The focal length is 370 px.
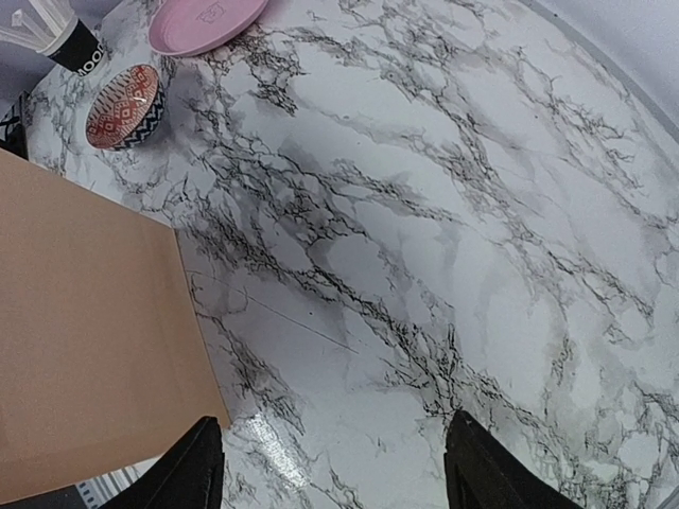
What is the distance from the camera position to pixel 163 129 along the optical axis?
0.40 meters

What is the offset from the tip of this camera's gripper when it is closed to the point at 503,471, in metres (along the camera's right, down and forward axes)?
(0.035, -0.005, -0.032)

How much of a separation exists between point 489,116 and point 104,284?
36.2cm

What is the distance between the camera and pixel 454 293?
0.950ft

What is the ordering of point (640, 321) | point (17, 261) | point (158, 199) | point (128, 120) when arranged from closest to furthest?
point (17, 261), point (640, 321), point (158, 199), point (128, 120)

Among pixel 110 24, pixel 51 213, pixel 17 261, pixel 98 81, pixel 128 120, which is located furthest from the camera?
pixel 110 24

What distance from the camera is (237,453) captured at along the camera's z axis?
0.976 feet

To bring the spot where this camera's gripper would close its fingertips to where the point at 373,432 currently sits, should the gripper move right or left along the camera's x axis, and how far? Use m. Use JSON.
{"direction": "right", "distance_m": 0.035}

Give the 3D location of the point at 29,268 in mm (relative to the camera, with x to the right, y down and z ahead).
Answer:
(-177, 10, 164)

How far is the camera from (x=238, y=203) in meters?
0.35

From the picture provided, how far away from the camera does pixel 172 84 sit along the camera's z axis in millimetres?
419

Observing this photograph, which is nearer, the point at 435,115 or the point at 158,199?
the point at 435,115

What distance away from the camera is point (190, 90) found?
16.00 inches

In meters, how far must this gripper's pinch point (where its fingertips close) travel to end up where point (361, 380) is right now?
0.21

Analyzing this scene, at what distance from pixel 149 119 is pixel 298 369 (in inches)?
12.03

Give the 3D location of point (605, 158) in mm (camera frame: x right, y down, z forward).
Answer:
(268, -91, 280)

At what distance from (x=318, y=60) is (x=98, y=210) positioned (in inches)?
10.91

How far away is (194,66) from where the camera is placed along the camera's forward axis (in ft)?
1.37

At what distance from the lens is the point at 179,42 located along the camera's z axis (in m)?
0.43

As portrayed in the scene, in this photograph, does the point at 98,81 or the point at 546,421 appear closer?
the point at 546,421

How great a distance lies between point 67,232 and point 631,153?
0.50 meters

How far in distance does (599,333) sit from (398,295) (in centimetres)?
18.6

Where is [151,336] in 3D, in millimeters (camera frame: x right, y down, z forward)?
(-139, 66, 256)

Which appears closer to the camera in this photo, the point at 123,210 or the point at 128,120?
the point at 123,210

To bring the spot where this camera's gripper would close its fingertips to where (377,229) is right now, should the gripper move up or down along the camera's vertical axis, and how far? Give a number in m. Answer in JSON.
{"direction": "up", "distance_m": 0.071}

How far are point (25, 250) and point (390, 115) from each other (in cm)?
32.4

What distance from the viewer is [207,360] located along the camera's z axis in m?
0.32
